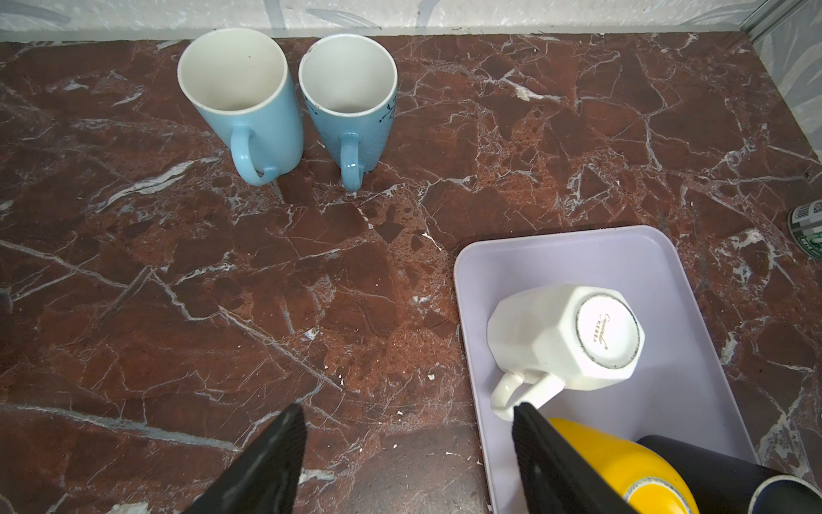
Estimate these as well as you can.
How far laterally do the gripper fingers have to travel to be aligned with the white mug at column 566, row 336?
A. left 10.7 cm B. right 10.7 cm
B
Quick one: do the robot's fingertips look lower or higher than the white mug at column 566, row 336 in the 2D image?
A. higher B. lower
B
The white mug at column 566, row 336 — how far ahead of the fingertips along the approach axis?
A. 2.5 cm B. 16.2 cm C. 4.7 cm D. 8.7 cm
D
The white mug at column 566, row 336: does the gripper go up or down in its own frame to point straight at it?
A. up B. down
B
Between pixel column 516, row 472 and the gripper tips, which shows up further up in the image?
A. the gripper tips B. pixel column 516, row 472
A
